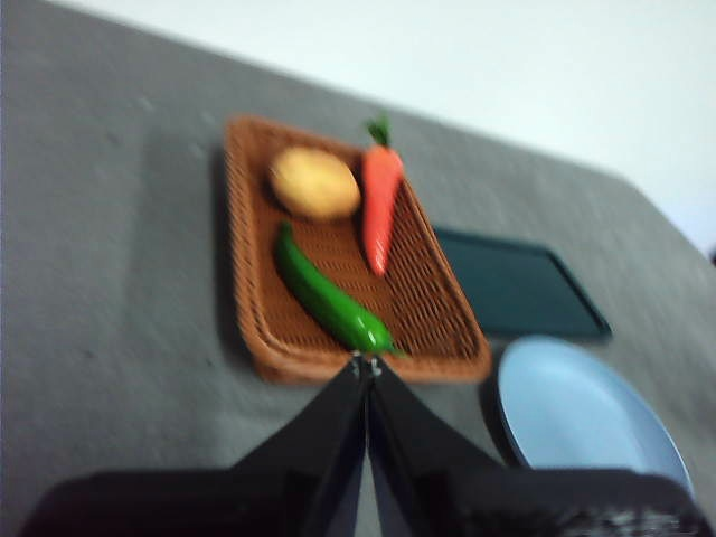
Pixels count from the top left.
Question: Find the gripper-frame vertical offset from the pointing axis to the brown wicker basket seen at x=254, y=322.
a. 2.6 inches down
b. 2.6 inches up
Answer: a

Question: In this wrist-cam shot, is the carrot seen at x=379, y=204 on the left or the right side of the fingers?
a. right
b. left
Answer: a

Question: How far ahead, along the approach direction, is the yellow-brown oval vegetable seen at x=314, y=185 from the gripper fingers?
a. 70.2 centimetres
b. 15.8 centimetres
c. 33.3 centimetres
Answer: c

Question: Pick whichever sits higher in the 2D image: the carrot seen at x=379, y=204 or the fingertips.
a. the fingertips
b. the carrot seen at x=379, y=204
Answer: b

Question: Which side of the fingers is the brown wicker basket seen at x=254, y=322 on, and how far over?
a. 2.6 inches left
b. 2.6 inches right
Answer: a

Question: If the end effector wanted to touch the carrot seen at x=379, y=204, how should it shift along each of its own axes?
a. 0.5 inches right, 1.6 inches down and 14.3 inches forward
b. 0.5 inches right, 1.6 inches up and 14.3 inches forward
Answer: a

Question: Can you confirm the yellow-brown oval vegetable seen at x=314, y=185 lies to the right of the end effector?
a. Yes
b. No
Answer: b

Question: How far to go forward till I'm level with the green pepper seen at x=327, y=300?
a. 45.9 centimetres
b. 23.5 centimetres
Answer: b

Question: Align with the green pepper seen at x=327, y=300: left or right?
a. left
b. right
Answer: a

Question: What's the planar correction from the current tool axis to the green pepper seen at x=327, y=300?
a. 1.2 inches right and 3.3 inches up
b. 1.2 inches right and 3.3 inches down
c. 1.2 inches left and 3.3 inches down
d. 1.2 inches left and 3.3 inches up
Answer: c

